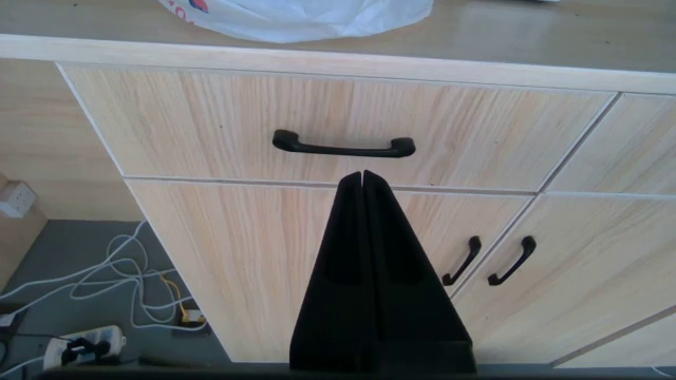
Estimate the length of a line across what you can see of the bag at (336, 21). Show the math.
Actual span ≈ 16.0 cm
Edges: (187, 21), (417, 21)
Span in the image = 417 - 187 = 230 px
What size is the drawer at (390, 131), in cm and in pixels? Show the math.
Actual span ≈ 37.8 cm
Edges: (95, 120), (577, 138)
Span in the image = √((577 - 95)² + (138 - 120)²) = 482 px
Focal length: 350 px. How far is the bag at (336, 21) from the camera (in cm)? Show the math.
Distance from the camera = focal length · actual span / span in the image = 350 · 16.0 / 230 = 24.3 cm
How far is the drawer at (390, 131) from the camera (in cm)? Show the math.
Distance from the camera = focal length · actual span / span in the image = 350 · 37.8 / 482 = 27.4 cm
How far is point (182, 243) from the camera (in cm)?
40.6
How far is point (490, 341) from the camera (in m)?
0.750
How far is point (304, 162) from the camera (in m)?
0.303
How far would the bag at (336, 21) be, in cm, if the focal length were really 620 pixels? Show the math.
Distance from the camera = focal length · actual span / span in the image = 620 · 16.0 / 230 = 43.1 cm
